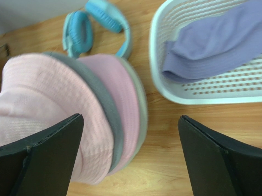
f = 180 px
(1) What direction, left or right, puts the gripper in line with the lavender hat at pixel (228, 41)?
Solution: Right
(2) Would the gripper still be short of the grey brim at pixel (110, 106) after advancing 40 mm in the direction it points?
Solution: Yes
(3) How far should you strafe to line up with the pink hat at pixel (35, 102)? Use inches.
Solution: Left by 4.8 in
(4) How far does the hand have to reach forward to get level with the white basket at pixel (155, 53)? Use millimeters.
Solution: 217 mm
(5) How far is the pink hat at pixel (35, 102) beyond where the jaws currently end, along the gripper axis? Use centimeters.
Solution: 5.7 cm
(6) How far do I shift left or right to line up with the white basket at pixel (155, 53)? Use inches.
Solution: Right by 2.1 in
